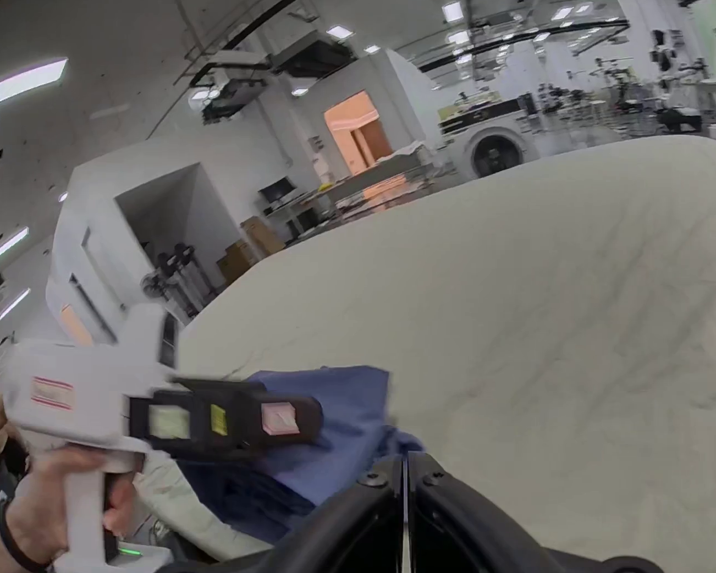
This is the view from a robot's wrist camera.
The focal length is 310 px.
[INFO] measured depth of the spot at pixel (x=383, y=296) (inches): 19.7
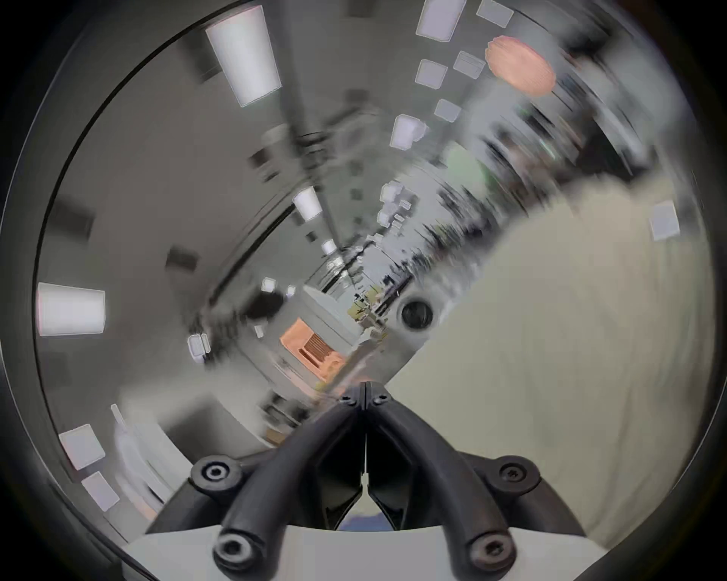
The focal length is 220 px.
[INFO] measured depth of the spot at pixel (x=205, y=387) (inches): 162.1
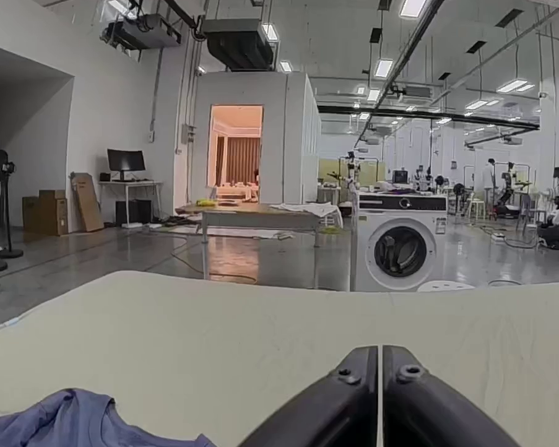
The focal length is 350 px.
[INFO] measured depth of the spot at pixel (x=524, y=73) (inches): 263.9
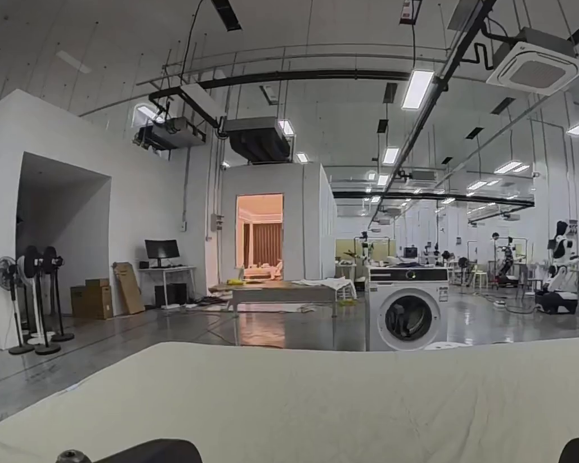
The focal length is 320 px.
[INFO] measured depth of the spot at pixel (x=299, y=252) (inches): 288.7
